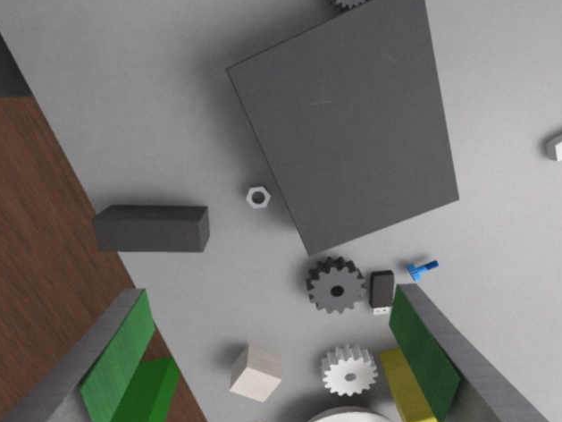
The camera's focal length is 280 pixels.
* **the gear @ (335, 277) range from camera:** 22.8 centimetres.
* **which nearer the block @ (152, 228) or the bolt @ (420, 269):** The block.
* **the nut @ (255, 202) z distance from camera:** 21.1 centimetres.
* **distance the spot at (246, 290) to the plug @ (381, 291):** 11.9 centimetres.
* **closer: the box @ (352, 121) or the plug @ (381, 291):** The box.
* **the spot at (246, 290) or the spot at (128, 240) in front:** The spot at (128, 240).
